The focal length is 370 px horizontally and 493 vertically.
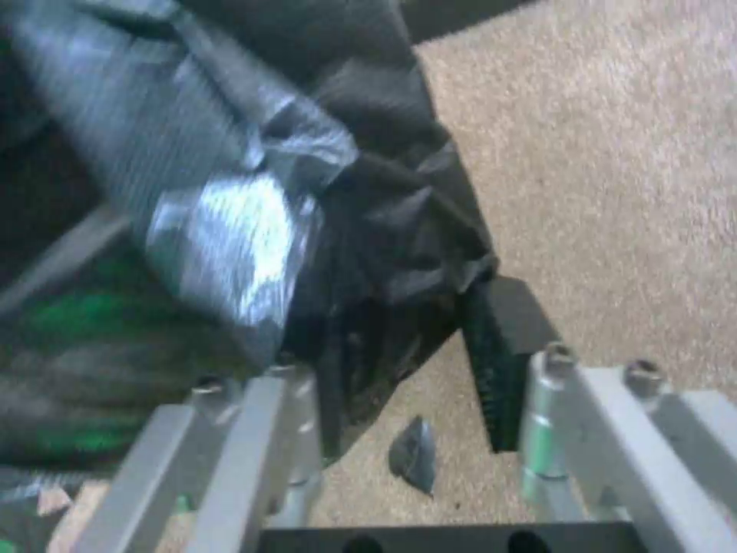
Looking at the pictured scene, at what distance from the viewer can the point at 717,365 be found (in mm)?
271

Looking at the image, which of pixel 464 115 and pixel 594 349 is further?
pixel 464 115

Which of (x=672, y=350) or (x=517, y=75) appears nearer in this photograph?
(x=672, y=350)

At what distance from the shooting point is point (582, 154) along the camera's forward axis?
0.360 meters

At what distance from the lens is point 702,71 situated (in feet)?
1.144

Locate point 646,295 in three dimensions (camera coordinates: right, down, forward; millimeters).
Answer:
(226, 12, 302)

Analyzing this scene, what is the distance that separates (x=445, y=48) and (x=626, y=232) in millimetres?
260

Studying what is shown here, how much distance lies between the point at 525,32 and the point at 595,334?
0.276 metres

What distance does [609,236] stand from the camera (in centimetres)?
32.7

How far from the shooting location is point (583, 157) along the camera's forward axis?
14.10 inches

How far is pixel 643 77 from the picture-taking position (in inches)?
14.40

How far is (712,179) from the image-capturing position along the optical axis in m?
0.315

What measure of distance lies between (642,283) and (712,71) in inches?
7.01

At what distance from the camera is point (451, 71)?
1.449 feet

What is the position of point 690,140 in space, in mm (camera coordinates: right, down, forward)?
(287, -90, 331)

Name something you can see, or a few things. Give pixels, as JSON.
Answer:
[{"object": "bag", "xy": [368, 214]}, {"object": "small dark scrap", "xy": [414, 454]}]

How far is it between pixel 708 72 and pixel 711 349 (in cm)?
20.5
